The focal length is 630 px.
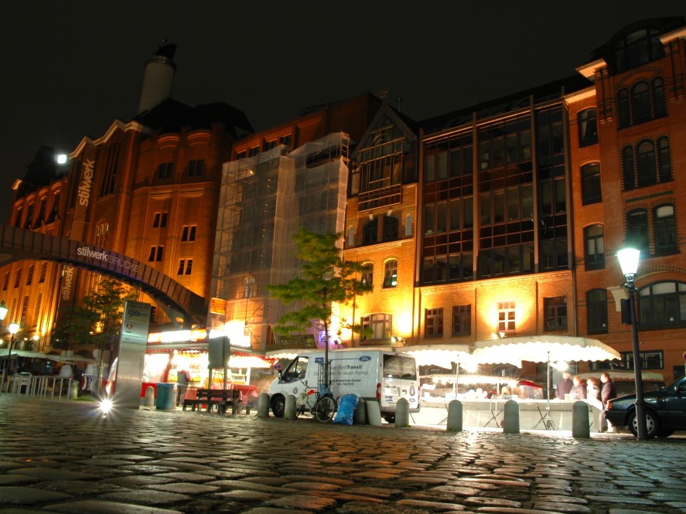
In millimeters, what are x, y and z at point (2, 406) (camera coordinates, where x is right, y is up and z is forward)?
(-9009, -3953, 16940)

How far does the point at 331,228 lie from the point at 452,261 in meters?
9.16

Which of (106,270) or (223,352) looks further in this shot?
(106,270)

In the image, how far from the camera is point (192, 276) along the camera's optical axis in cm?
5203

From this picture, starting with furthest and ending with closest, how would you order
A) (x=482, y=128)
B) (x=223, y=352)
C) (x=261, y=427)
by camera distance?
(x=482, y=128)
(x=223, y=352)
(x=261, y=427)

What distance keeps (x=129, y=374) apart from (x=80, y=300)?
41.8m

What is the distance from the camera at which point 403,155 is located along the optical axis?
1556 inches

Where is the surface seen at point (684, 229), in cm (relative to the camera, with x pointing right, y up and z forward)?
(1476, 117, 2697)

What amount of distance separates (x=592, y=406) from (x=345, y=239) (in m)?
23.9

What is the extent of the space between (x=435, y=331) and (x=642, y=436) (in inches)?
812

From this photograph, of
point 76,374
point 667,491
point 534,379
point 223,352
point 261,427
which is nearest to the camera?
point 667,491

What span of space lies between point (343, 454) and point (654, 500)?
12.8 feet

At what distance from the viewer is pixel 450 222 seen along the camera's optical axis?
1428 inches

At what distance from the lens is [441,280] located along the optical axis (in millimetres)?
35720

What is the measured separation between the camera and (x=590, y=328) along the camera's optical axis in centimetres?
2900

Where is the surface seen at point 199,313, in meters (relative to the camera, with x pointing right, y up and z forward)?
(-10.45, -4.11, 46.17)

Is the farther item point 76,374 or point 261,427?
point 76,374

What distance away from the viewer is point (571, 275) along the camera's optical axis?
1191 inches

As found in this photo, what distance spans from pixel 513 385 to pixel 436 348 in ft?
12.0

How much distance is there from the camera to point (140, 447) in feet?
22.1

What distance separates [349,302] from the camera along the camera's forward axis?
1517 inches

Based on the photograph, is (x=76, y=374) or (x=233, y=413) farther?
(x=76, y=374)

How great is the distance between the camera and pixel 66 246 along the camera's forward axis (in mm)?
37810
